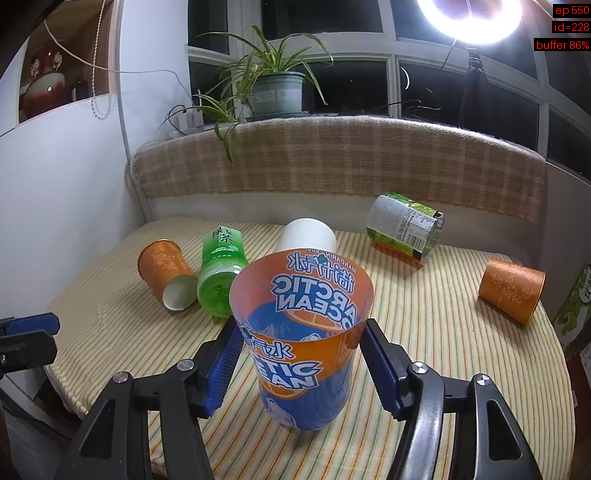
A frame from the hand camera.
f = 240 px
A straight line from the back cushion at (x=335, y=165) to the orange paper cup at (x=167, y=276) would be 29.8 cm long.
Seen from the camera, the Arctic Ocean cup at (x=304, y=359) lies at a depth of 8.4 cm.
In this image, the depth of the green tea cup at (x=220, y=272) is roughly 22.0 cm.
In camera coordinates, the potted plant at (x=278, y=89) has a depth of 44.1 cm.
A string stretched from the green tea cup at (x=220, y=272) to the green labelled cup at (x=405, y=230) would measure 23.2 cm.
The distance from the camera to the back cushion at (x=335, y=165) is 37.2 cm.
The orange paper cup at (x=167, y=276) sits 23.7 cm from the camera.
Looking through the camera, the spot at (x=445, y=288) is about 25.7 cm away.
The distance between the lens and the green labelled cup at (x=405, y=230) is 28.5 cm.
